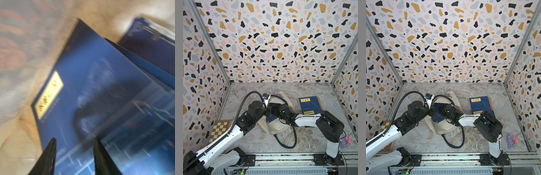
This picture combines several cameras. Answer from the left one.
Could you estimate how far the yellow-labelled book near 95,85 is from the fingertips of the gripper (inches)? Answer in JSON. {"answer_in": 2.3}
